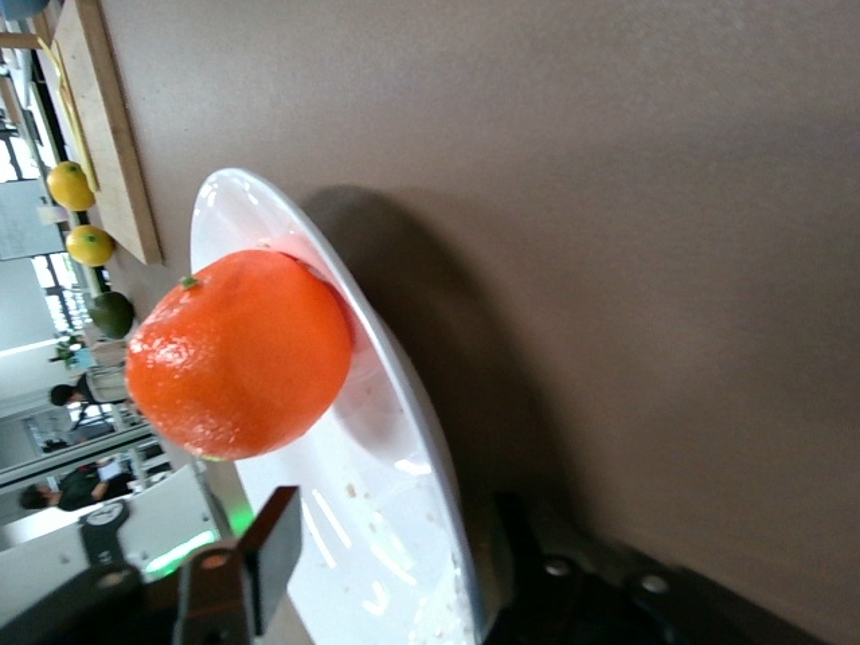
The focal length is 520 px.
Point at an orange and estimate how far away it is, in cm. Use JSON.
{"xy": [237, 363], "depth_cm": 14.9}
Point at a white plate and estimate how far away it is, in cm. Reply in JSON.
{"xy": [383, 574], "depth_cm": 21.2}
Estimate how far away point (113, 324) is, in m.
0.874
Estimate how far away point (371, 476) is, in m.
0.207
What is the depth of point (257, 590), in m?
0.121
